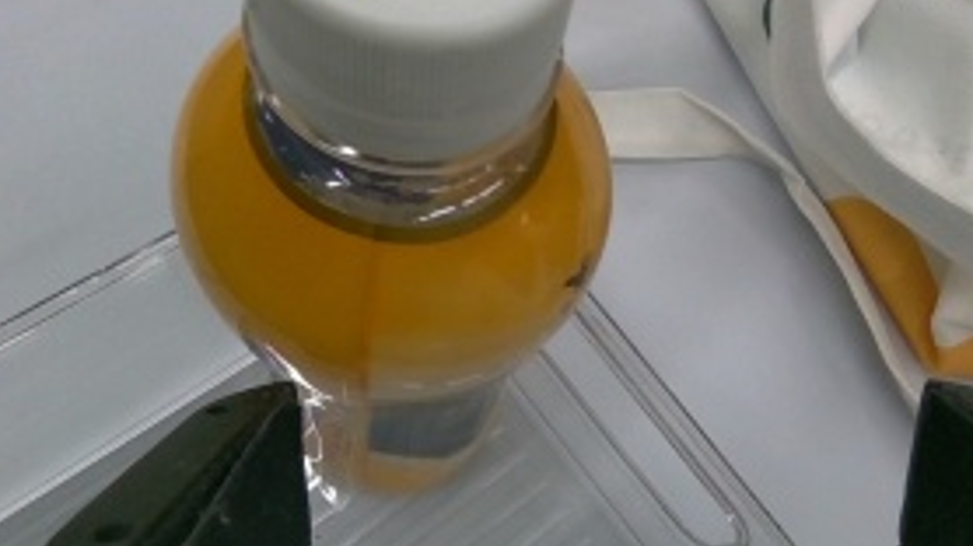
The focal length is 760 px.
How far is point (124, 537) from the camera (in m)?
0.064
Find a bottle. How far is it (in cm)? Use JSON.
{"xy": [453, 267], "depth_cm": 9.3}
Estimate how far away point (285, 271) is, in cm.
9.4
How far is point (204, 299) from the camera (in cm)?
22.4
